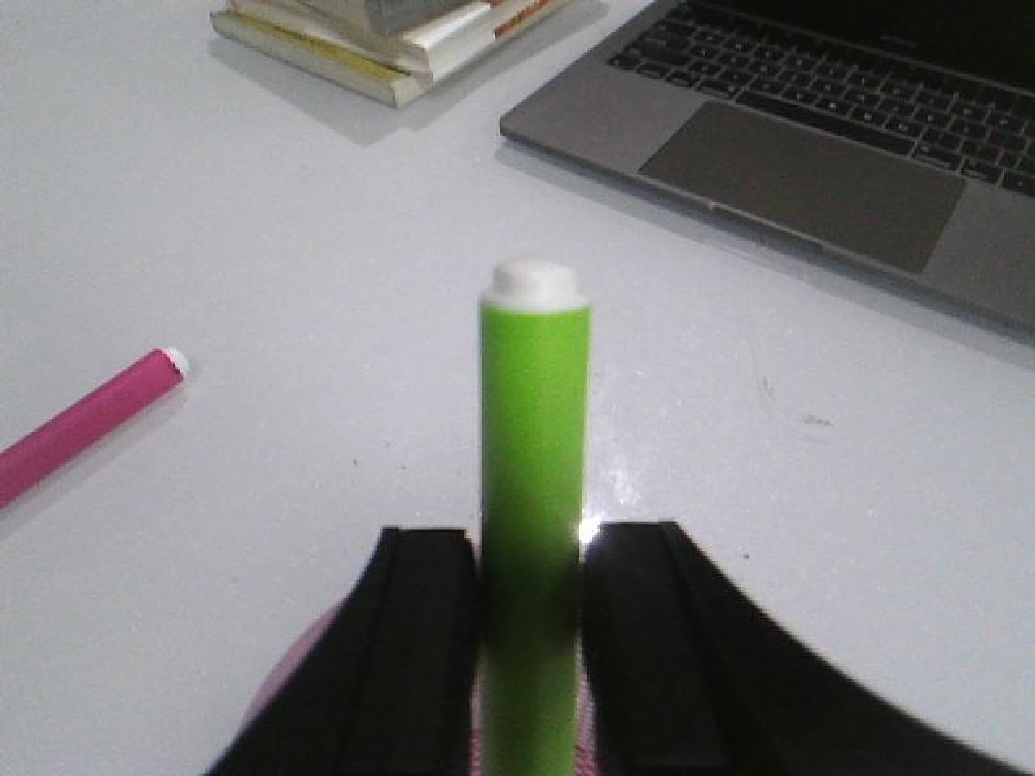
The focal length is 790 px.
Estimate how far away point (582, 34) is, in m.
0.510
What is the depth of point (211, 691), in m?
0.234
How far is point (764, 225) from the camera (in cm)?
36.9
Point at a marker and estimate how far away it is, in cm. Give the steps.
Location: (531, 516)
Edge pixels: (481, 518), (581, 518)
Span in pixels = 581 - 481 = 100 px
Real span ≈ 1.4 cm
Depth = focal length × real span / span in pixels = 790 × 1.4 / 100 = 11.1 cm
